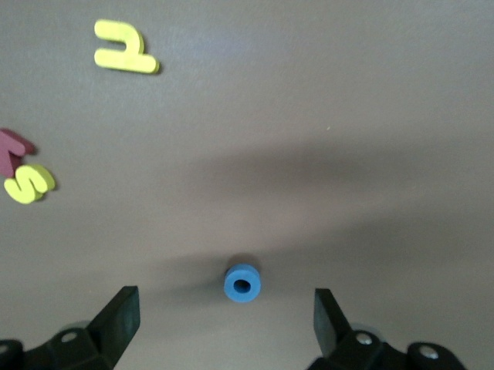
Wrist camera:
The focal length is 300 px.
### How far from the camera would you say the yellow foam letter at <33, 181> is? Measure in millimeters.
About 179 millimeters

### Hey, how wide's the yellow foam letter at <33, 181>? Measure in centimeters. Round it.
About 3 centimeters

